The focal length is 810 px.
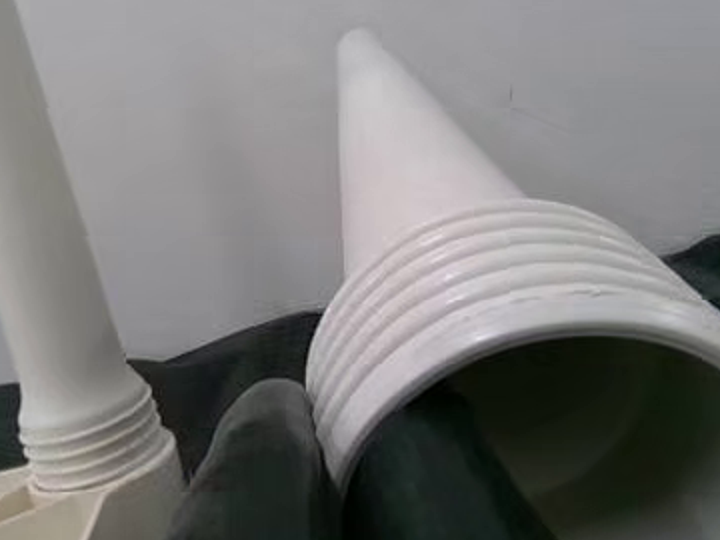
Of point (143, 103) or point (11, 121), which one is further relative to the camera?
point (143, 103)

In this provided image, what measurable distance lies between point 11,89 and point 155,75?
0.234 meters

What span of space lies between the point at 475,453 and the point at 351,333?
2.1 centimetres

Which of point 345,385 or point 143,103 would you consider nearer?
point 345,385

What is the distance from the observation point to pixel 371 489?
0.217ft

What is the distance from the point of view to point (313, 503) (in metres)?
0.062

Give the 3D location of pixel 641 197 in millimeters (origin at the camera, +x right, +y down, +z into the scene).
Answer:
(164, -42, 506)

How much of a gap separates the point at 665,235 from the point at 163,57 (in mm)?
321

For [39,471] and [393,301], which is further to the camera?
[39,471]

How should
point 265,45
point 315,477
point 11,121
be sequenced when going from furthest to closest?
point 265,45
point 11,121
point 315,477

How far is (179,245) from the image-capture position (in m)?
0.505

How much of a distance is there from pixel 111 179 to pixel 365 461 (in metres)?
0.466

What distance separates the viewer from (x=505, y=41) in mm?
497

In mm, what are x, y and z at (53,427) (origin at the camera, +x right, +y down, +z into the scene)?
(-107, 55, 270)

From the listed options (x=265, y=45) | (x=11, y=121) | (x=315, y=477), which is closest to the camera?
(x=315, y=477)

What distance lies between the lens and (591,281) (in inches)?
2.92

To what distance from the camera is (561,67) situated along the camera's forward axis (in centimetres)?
49.9

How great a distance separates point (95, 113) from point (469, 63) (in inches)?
9.05

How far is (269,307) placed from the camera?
50.9cm

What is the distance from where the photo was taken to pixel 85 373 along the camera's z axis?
0.912 feet

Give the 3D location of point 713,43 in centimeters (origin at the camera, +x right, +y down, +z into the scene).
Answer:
(19.8, -12.8, 49.5)

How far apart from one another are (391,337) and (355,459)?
0.012 m

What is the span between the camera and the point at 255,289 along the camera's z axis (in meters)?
0.508
